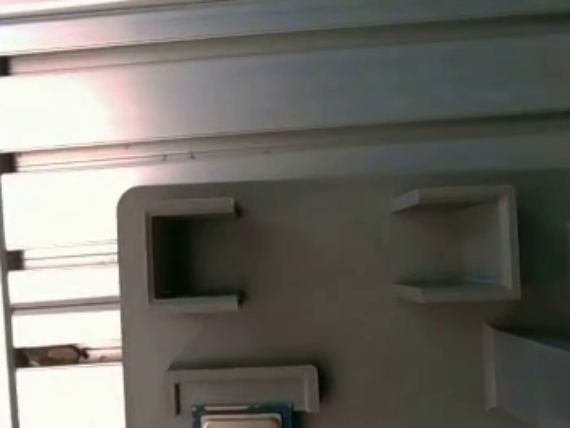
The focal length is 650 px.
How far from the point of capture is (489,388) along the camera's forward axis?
25.4 cm

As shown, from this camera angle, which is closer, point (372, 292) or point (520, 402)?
point (520, 402)

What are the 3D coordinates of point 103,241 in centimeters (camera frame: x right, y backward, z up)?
(-7.4, -25.6, -1.1)

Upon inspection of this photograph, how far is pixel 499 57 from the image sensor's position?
0.27 m

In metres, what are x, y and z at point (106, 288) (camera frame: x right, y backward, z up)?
(-0.072, -0.255, -0.030)

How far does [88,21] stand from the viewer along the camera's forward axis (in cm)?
26.0

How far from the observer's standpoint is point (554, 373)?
0.20m

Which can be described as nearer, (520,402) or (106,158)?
(520,402)

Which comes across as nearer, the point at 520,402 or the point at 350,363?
the point at 520,402

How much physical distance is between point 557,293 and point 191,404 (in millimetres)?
149

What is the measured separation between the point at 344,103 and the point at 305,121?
17 mm

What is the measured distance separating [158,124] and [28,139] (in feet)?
0.18

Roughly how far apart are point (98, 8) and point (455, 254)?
0.17 metres

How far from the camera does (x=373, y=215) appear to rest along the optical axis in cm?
25.5

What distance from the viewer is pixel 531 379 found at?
220 mm

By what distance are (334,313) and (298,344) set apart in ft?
0.06

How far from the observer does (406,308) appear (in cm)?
25.4

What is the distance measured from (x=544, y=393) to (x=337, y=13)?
0.530 ft

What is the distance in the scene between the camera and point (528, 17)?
0.27 meters

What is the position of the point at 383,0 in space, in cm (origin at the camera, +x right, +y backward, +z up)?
(3.9, -26.7, 8.6)

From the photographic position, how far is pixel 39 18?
260 millimetres
